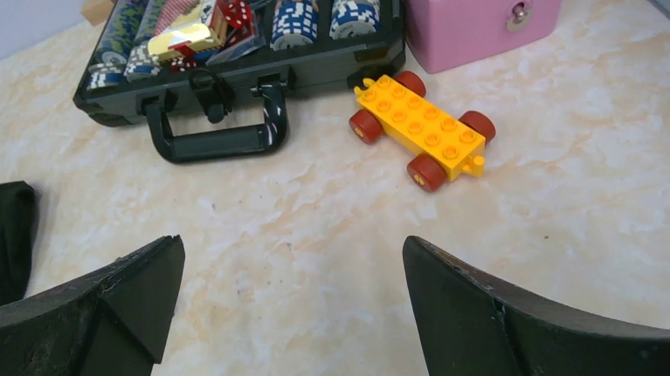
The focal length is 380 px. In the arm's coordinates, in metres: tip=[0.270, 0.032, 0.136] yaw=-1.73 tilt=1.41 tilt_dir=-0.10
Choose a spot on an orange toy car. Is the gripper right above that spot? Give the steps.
Orange toy car: pixel (447, 140)
Spot straight below the gripper: (358, 311)
Error right in the picture ≈ 0.077 m
Error up in the picture ≈ 0.101 m
Picture right, in the arm's axes = (cos(yaw), sin(yaw)) = (cos(-1.73), sin(-1.73)) = (-0.159, -0.987)
Picture up, in the arm's axes = (-sin(yaw), cos(yaw)) = (0.987, -0.159)
Move = error right · picture right + error up · picture up = 0.077 · (-0.159, -0.987) + 0.101 · (0.987, -0.159) = (0.087, -0.092) m
Goal = tip + move = (0.270, 0.032) + (0.087, -0.092) = (0.357, -0.060) m
Distance to move = √(0.087² + (-0.092)²) = 0.127 m
Lined up (within 0.02 m)? 0.127 ≥ 0.02, so no
